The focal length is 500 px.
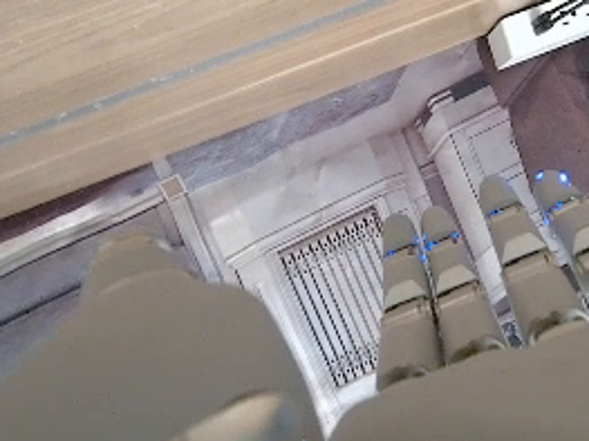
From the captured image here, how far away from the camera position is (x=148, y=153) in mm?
630

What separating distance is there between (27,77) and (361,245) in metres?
0.427

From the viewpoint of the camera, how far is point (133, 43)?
30.8cm

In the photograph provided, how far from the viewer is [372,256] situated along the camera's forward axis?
65.3cm

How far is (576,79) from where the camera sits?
58.7 cm

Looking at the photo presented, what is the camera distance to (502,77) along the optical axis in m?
0.607

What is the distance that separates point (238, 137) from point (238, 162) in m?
0.029

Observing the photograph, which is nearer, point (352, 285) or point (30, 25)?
point (30, 25)

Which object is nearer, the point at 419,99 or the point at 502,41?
the point at 502,41

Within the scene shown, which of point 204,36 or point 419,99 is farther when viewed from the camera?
point 419,99

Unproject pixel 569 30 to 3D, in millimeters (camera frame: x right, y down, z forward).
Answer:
(329, -211, 540)

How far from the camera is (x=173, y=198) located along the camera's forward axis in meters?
0.690

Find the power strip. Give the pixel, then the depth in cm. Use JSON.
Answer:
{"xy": [552, 16], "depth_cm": 51.1}

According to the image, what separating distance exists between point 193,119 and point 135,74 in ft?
0.572

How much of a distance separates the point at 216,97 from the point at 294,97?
13.4 centimetres

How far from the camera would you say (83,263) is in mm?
704

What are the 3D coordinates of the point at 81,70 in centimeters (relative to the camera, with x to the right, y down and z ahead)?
(-11.7, -8.0, 32.3)

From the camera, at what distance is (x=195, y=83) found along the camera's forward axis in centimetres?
42.4
